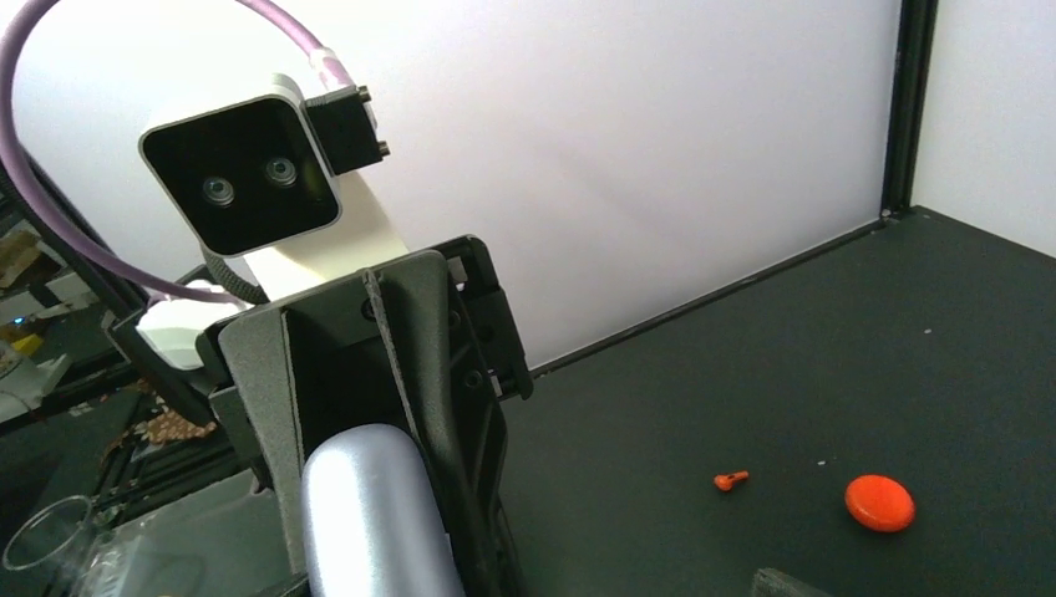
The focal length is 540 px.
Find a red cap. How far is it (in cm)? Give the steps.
Position in the image: (878, 498)
Endpoints: (880, 475), (880, 530)
Apparent span = 530 - 475 = 55 px
Real span ≈ 4.7 cm
Depth = focal length * real span / apparent span = 540 * 4.7 / 55 = 46.1 cm
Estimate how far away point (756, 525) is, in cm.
49.1
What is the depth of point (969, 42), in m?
0.658
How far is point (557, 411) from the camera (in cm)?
67.3
